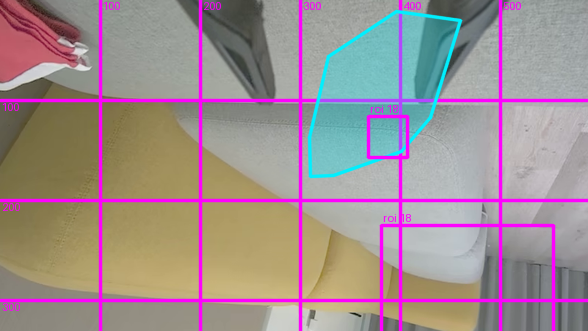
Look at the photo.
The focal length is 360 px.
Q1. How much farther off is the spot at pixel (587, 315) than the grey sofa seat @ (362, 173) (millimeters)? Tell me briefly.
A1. 1987 mm behind.

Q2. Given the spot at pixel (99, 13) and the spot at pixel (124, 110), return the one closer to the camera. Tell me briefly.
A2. It's the spot at pixel (99, 13).

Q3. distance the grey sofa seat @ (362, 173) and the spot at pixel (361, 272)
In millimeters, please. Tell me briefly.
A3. About 1477 mm, straight-line.

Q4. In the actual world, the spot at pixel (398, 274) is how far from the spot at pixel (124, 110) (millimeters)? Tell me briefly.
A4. Roughly 2253 mm.

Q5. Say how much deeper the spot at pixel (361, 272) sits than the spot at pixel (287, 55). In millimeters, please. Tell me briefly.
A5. It's 1663 mm farther away.

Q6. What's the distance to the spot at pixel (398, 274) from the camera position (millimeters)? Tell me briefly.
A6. Close to 2524 mm.

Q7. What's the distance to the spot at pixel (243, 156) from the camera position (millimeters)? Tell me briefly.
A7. Estimated at 745 mm.

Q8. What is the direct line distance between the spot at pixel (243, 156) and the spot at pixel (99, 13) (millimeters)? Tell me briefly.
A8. Estimated: 441 mm.

